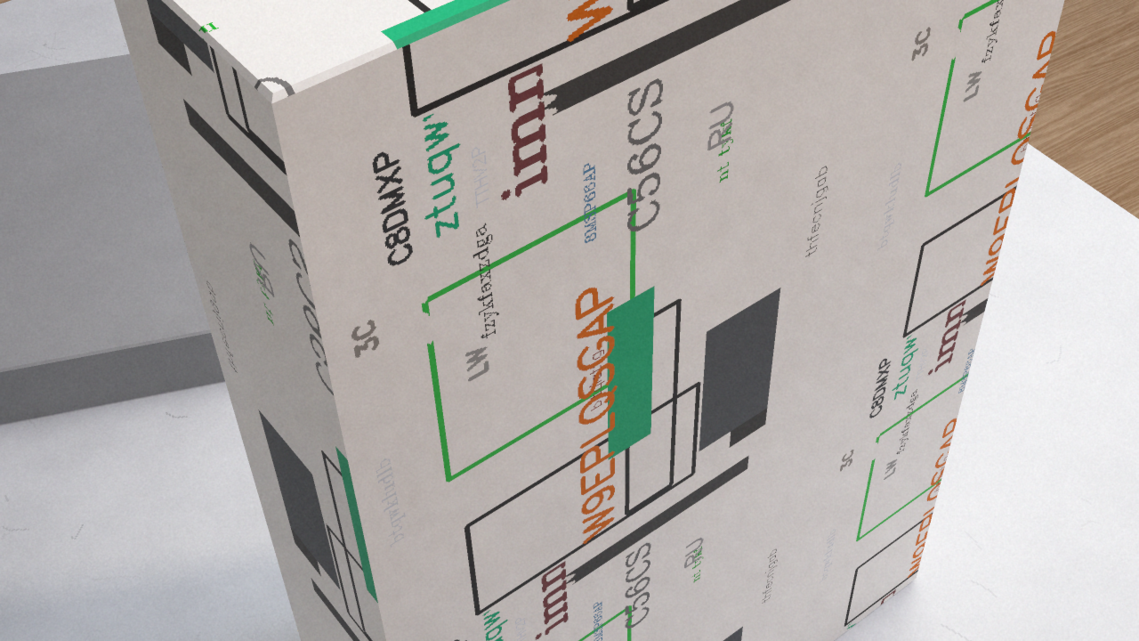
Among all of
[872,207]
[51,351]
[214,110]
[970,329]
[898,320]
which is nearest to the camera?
[214,110]

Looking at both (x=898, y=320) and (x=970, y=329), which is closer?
(x=898, y=320)

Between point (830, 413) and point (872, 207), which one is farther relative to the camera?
point (830, 413)

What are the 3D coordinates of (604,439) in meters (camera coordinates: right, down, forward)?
(0.007, 0.023, 0.270)

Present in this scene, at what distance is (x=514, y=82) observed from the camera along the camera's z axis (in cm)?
20.0

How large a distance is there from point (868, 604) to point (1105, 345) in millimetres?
150

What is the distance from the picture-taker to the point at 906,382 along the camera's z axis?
0.343m

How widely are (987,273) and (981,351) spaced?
16.7cm

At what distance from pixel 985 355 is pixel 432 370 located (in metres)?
0.318

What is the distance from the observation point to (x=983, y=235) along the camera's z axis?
12.75 inches

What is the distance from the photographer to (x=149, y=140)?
1.814ft

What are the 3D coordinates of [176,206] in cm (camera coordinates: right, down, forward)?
(-6.7, -1.9, 24.0)

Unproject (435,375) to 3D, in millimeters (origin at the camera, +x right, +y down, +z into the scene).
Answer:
(-21, 9, 226)

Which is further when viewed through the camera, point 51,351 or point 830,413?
point 51,351

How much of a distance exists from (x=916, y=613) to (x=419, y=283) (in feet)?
0.858

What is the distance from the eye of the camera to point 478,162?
0.671ft

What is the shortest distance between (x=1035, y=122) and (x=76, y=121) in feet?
5.283

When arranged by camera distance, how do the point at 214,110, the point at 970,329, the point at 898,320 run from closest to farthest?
the point at 214,110
the point at 898,320
the point at 970,329

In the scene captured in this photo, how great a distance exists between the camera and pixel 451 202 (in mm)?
206

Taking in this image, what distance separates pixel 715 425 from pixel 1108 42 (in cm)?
196.5

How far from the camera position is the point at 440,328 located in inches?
8.68

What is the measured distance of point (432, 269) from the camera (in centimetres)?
21.1

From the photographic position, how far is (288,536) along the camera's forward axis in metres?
0.291
